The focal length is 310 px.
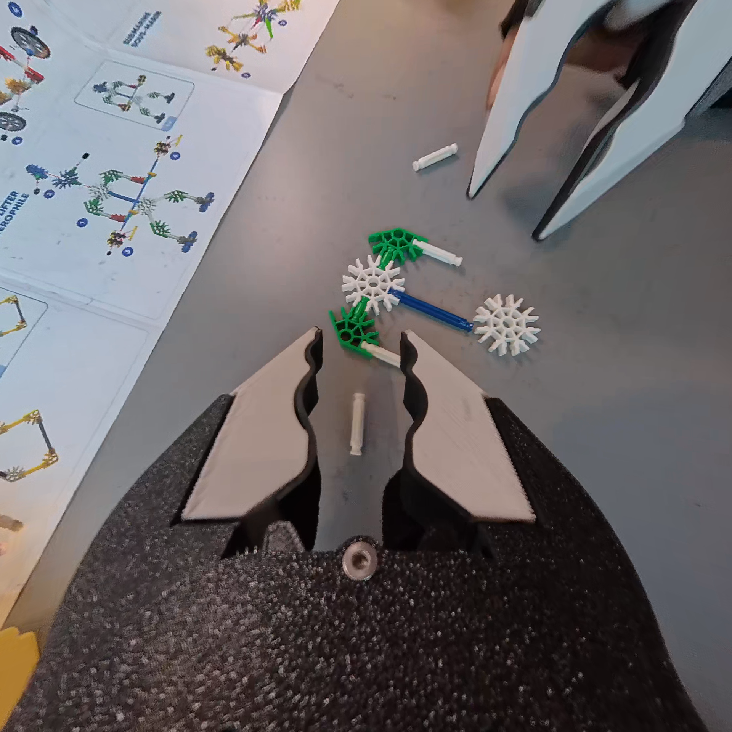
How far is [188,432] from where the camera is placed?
0.083 metres

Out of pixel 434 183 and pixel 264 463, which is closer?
pixel 264 463

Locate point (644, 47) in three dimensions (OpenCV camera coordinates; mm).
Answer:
(132, -151, 146)

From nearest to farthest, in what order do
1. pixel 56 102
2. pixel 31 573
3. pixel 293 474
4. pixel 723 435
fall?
pixel 293 474, pixel 31 573, pixel 723 435, pixel 56 102

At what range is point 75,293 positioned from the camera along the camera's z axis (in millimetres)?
186

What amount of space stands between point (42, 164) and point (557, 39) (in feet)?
1.007

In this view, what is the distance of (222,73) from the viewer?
0.749 feet

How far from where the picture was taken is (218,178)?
208 mm

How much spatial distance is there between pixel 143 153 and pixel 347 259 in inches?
6.37

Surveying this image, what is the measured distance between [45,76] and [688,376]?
0.472 m

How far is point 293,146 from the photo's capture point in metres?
0.216

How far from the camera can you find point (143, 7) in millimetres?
242

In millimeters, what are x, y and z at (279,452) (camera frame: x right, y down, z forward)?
(-22, 21, 76)

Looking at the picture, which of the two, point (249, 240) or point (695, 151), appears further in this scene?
point (695, 151)

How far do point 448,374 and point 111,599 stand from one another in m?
0.096

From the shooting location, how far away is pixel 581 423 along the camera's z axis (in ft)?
0.574

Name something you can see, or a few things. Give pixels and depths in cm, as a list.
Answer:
- white rod [358,424]: 16.7 cm

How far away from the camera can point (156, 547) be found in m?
0.057
